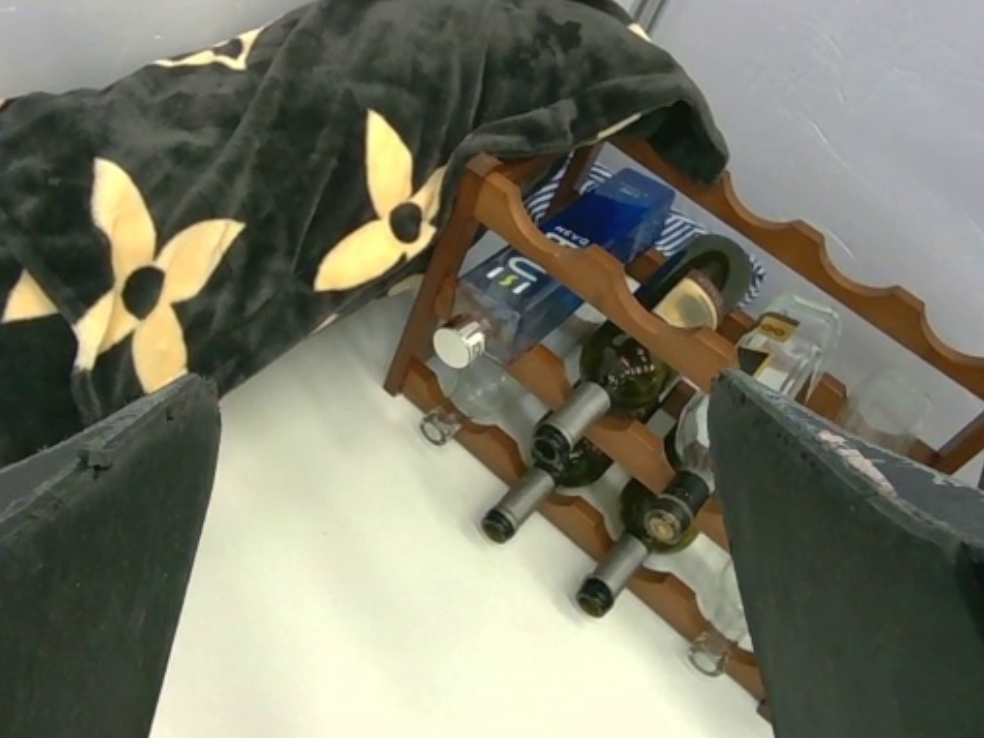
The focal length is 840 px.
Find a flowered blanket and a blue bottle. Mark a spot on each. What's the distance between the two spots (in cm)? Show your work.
Flowered blanket: at (148, 223), depth ~ 53.5 cm
Blue bottle: at (512, 303), depth ~ 62.5 cm
Gap in the image plane ~ 24.3 cm
Depth gap = 62.5 - 53.5 = 9.0 cm
Straight-line distance = sqrt(gap in the image plane**2 + depth gap**2) = sqrt(24.3**2 + 9.0**2) = 25.9 cm
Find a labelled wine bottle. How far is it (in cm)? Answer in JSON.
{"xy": [702, 281], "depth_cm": 71.5}
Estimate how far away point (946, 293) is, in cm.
83.7
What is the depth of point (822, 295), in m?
0.782
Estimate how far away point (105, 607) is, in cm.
10.2
